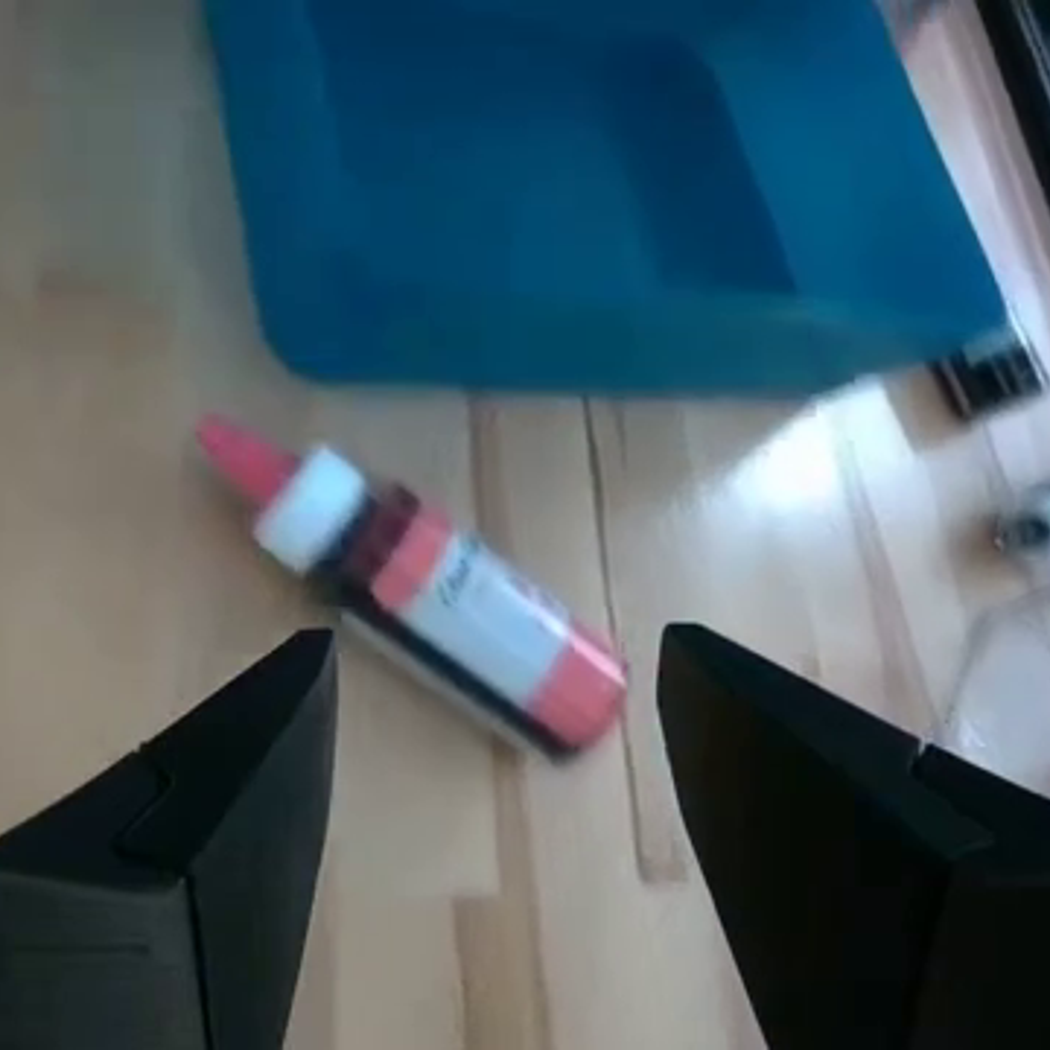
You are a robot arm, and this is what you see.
What's the end-to-end length of the pink bottle?
Options: 16.6 cm | 11.6 cm
11.6 cm

Before I do anything, I need to know how wide the pink bottle is.
Options: 3.0 cm | 1.4 cm
3.0 cm

What depth would a depth sensor at the camera report for the pink bottle?
Options: 21.2 cm | 12.8 cm
21.2 cm

